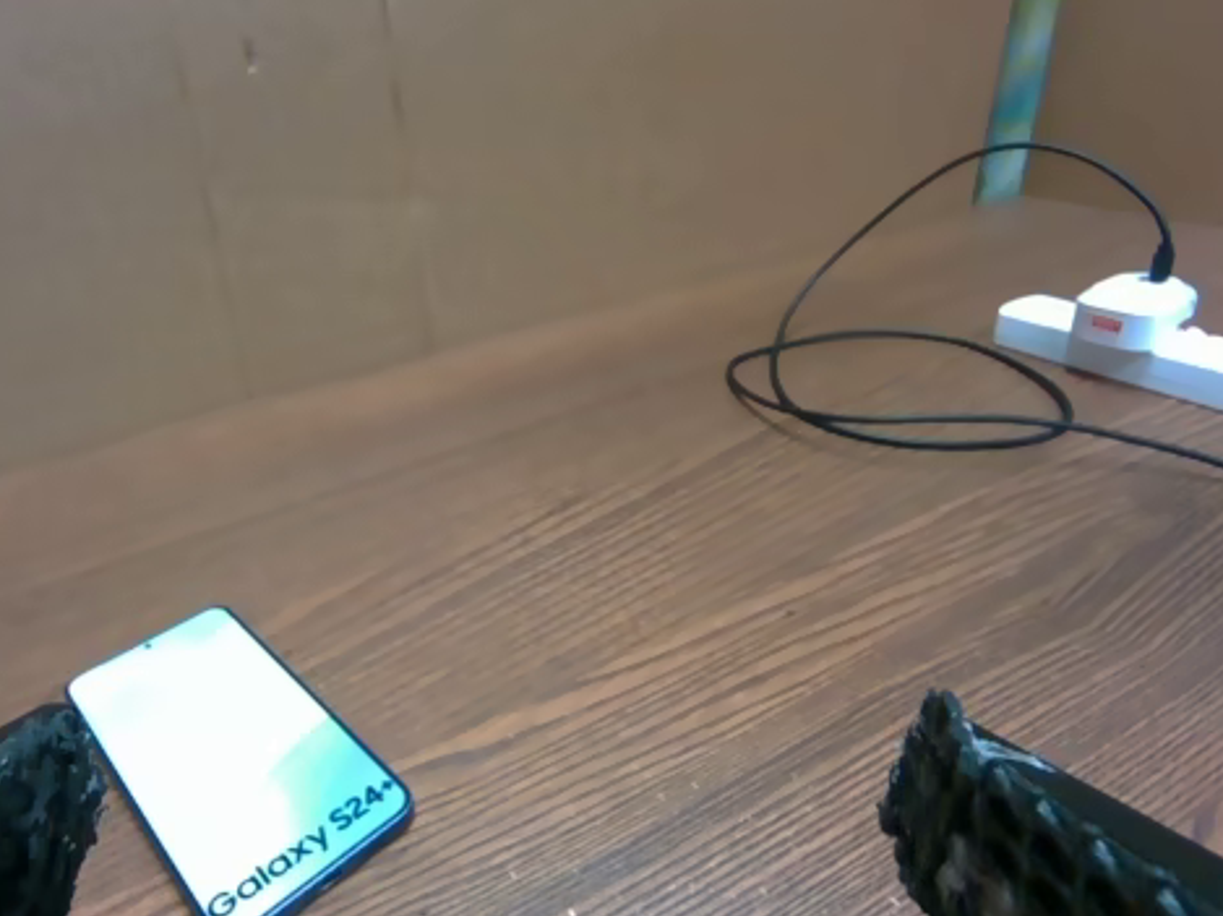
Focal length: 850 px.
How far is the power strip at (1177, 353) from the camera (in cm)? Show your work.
Actual span ~ 6.4 cm
Edges: (1166, 392), (1194, 297)
Span in the image = sqrt((1194 - 1166)**2 + (392 - 297)**2) = 99 px
Depth = focal length * actual span / span in the image = 850 * 6.4 / 99 = 54.9 cm
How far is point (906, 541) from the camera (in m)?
0.41
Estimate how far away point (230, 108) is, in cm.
53.7
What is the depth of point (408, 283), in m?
0.64
